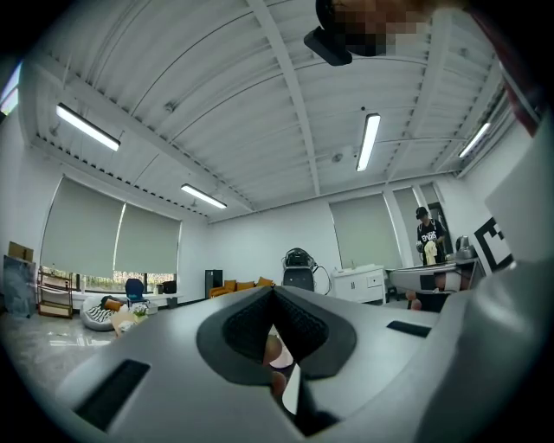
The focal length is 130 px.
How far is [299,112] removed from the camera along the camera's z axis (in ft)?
3.821

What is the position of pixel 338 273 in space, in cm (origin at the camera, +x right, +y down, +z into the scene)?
(127.3, 99.2, 230.8)

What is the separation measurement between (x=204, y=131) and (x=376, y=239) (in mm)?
3887

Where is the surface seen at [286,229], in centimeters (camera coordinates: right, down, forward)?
(33.8, 16.7, 334.2)

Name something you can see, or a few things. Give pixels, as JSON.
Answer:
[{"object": "person", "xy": [427, 240]}]

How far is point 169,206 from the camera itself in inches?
117.67

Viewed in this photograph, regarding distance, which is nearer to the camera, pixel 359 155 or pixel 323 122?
pixel 323 122

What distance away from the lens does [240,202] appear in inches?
122.97

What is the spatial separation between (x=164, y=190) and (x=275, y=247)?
3053mm

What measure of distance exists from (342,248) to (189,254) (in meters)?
4.199

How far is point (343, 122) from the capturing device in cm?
142.0

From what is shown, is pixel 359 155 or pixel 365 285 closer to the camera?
pixel 359 155

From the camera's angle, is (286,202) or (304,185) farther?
(286,202)

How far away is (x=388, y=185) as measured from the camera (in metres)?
2.677

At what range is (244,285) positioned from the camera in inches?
124.77

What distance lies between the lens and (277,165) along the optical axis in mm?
2262

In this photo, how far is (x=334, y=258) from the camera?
2774 millimetres

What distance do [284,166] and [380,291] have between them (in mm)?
2964
